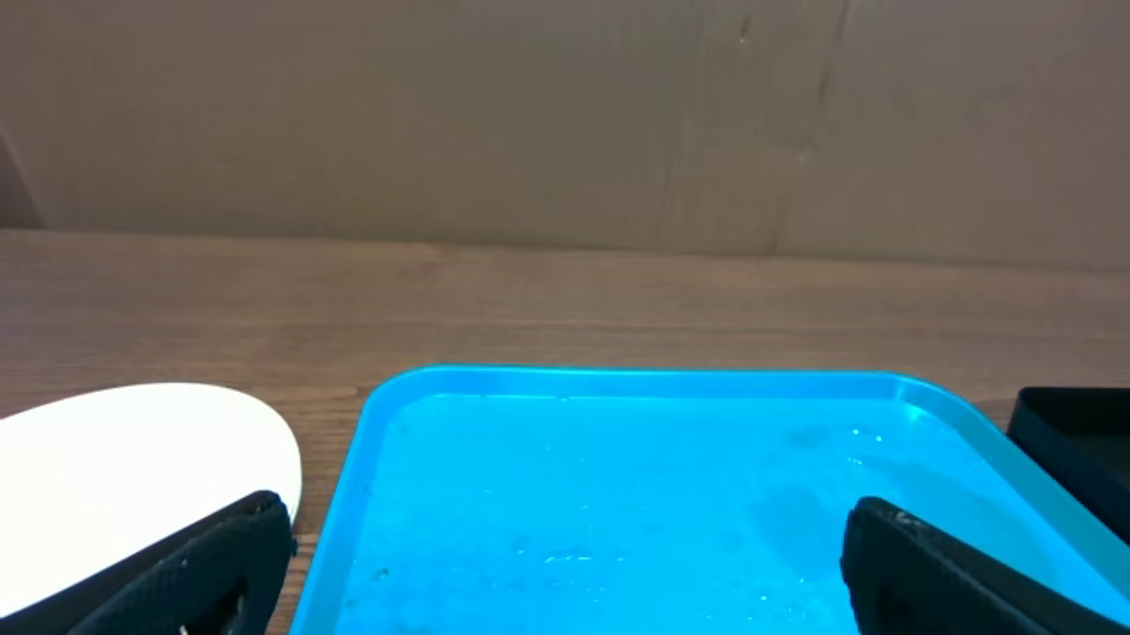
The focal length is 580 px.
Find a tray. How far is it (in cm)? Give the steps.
Position in the image: (571, 501)
Edge pixels: (332, 500), (1076, 500)
Span in pixels = 1076 - 332 = 744 px
True span ≈ 40.0 cm
Depth = focal length × true span / span in pixels = 580 × 40.0 / 744 = 31.2 cm
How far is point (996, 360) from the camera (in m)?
0.47
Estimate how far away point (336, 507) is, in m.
0.27
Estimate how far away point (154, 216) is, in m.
0.58
